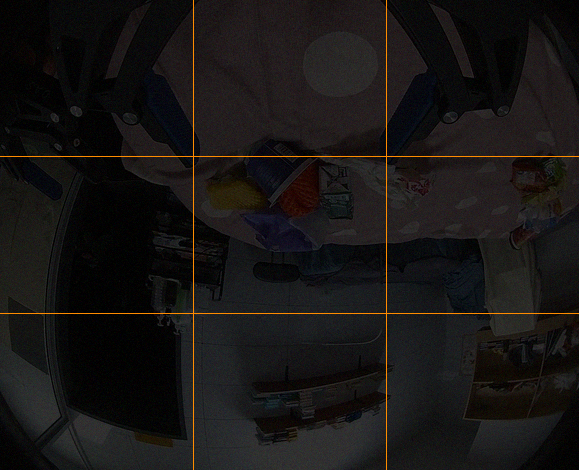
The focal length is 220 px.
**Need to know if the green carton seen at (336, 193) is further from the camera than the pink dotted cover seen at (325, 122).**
Yes.

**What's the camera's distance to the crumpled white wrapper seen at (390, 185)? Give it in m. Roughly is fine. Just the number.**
0.31

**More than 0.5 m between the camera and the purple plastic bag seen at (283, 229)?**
No.

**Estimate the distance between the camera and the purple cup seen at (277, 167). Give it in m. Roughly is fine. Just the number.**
0.26

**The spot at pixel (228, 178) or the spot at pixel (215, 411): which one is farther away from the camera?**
spot at pixel (215, 411)

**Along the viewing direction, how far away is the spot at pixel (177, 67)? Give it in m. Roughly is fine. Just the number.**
0.14

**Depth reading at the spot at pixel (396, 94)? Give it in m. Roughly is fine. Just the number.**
0.18

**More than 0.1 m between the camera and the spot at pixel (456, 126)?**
Yes.

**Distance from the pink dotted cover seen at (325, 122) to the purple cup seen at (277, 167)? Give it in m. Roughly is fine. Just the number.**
0.08

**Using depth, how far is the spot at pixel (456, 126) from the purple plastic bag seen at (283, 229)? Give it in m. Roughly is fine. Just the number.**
0.30

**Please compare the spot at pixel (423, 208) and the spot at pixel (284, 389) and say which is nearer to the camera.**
spot at pixel (423, 208)

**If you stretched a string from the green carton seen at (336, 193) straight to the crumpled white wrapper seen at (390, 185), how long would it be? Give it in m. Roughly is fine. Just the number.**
0.09

